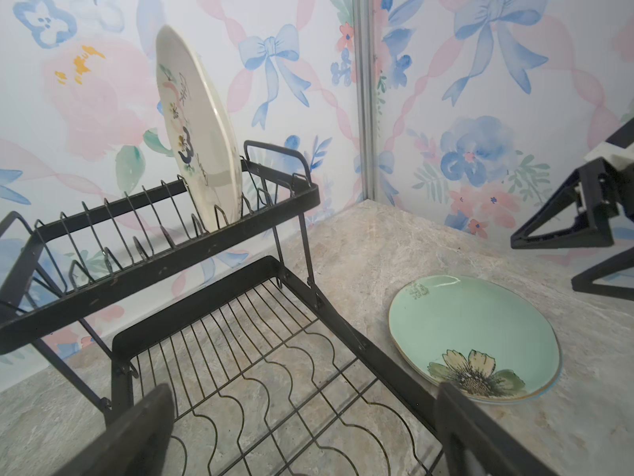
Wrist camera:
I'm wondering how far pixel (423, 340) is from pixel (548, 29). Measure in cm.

47.5

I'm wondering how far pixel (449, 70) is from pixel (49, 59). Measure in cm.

68.2

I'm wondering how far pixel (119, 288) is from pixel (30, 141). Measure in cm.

39.3

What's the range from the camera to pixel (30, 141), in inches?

15.1

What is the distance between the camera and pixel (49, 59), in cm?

37.4

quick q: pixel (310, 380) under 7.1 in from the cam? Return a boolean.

False

